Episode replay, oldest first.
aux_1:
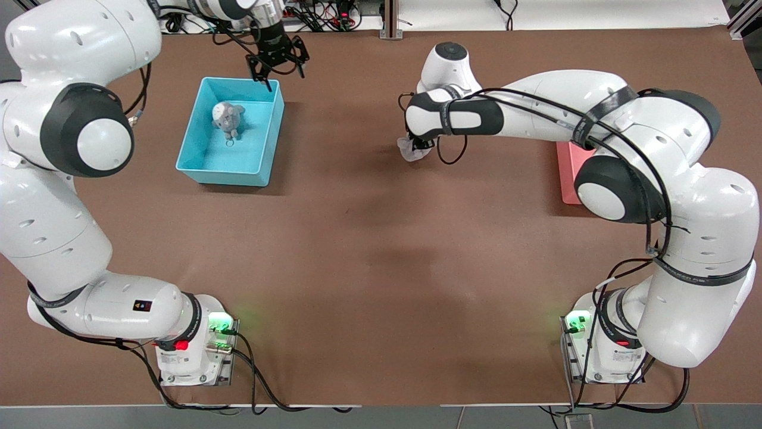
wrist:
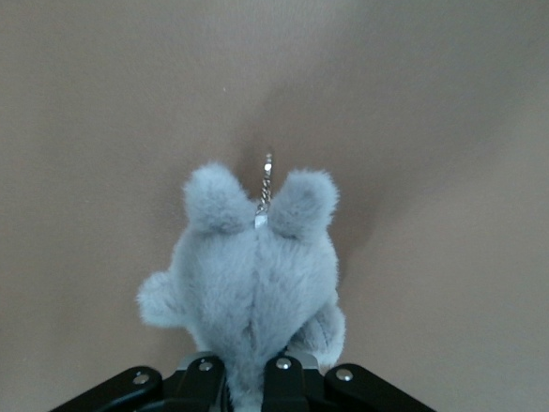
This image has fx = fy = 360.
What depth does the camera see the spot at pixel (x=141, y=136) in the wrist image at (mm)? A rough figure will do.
~183 millimetres
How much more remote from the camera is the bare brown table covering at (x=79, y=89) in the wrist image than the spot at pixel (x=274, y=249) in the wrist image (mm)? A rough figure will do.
~44 millimetres
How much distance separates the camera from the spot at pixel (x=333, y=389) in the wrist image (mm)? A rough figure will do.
~106 millimetres
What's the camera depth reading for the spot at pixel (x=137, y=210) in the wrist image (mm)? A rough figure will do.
~195 millimetres
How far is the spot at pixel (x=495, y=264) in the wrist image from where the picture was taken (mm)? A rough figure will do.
~198 millimetres
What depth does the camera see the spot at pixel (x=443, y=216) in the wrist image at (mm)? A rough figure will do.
~191 millimetres
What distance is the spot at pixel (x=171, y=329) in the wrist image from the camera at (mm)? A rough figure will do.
~213 millimetres
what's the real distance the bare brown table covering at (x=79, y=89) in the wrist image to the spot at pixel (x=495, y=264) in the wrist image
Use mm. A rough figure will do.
~236 millimetres
